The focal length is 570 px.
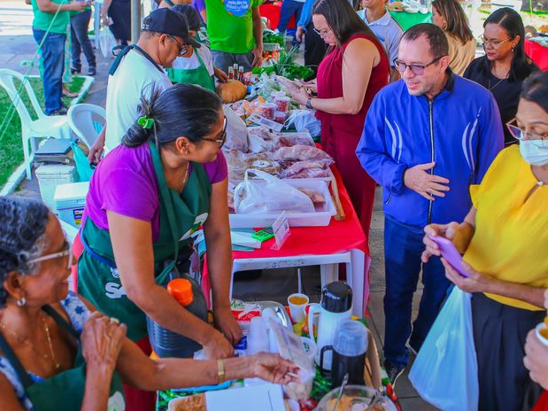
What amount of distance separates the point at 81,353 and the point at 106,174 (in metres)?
0.70

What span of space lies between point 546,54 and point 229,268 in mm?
7324

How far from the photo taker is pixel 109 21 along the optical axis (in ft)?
31.0

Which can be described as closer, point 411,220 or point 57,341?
point 57,341

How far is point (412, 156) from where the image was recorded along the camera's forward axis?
8.91 feet

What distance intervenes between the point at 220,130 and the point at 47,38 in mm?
5925

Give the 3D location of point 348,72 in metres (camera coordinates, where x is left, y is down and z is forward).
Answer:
(-0.48, -0.86, 3.61)

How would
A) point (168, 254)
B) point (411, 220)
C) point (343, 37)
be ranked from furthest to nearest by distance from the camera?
point (343, 37) > point (411, 220) > point (168, 254)

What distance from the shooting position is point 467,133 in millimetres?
2590

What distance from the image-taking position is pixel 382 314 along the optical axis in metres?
3.76

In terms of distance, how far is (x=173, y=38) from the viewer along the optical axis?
3.22 m

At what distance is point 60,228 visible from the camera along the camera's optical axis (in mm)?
1511

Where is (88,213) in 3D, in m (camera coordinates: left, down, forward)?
(0.69, 0.03, 2.20)

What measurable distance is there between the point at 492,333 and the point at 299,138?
2325 millimetres

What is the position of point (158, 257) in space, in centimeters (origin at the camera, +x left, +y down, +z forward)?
(44, 20, 220)

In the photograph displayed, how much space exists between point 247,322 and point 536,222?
3.78ft

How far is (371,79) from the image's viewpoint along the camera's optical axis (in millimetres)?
3739

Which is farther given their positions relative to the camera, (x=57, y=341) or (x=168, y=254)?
(x=168, y=254)

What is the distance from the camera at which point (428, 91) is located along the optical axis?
2609 mm

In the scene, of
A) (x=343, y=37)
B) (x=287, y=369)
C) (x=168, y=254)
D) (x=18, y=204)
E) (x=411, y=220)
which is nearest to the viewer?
(x=18, y=204)

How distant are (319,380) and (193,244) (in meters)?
0.84

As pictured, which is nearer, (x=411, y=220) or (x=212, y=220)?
(x=212, y=220)

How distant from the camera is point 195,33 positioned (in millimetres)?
3652
